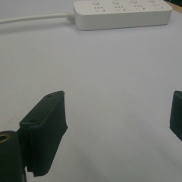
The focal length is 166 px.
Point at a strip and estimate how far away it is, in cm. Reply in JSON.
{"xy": [123, 13], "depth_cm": 31.1}
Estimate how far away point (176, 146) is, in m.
0.171
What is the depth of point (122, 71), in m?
0.247
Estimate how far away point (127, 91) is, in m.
0.220
